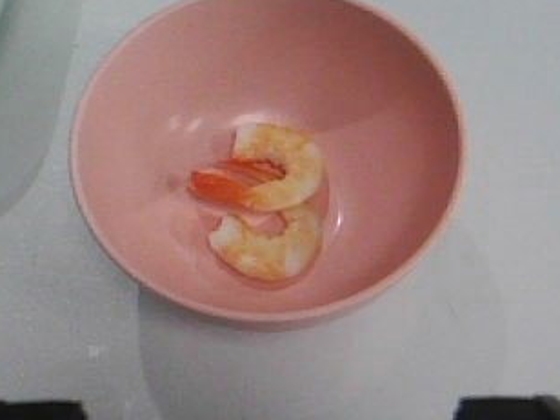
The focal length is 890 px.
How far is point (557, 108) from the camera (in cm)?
37.5
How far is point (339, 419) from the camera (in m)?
0.32
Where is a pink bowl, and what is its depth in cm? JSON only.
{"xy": [306, 59], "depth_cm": 34.8}
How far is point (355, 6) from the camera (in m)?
0.33
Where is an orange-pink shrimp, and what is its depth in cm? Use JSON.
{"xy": [275, 171], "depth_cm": 34.9}
